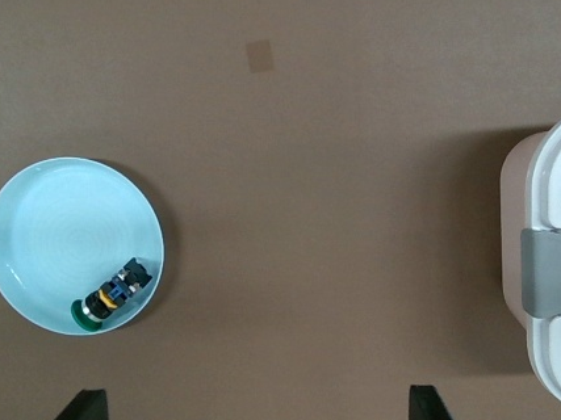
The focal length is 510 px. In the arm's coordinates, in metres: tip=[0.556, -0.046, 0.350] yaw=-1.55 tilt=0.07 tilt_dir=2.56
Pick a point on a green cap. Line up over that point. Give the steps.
Green cap: pixel (109, 294)
Where the gripper would land: (299, 212)
Offset right in the image ≈ -0.187 m
Offset up in the image ≈ -0.073 m
Image right, in the arm's axes = (cos(yaw), sin(yaw)) = (cos(-1.55), sin(-1.55)) = (0.021, -1.000)
Image up, in the arm's axes = (-sin(yaw), cos(yaw)) = (1.000, 0.021)
Move = offset right × image right + offset up × image up = -0.187 × (0.021, -1.000) + (-0.073) × (1.000, 0.021) = (-0.077, 0.185) m
Goal = tip + move = (0.556, -0.046) + (-0.077, 0.185) = (0.479, 0.139) m
Length of the move = √((-0.077)² + 0.185²) = 0.200 m
Lined up before the move (within 0.02 m)? 0.200 ≥ 0.02, so no
